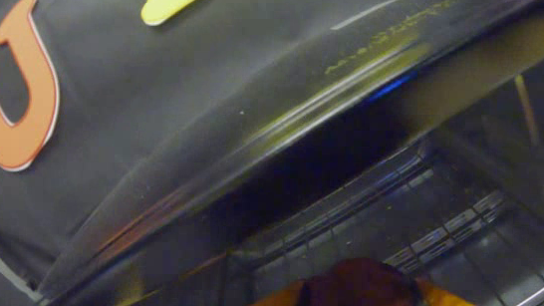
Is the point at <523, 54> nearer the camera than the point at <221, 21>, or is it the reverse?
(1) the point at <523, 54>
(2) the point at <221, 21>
(1)
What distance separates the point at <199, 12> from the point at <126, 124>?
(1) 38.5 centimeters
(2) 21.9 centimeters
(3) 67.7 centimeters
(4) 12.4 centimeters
(2)
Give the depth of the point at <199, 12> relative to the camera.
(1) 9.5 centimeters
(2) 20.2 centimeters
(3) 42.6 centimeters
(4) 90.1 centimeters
(3)
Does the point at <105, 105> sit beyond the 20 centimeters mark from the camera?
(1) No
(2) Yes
(2)
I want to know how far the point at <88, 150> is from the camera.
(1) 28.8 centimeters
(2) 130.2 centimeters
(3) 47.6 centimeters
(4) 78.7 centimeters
(3)
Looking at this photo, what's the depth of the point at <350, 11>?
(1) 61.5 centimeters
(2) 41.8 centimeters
(2)
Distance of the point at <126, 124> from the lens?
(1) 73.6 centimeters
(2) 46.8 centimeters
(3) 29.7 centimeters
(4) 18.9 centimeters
(2)
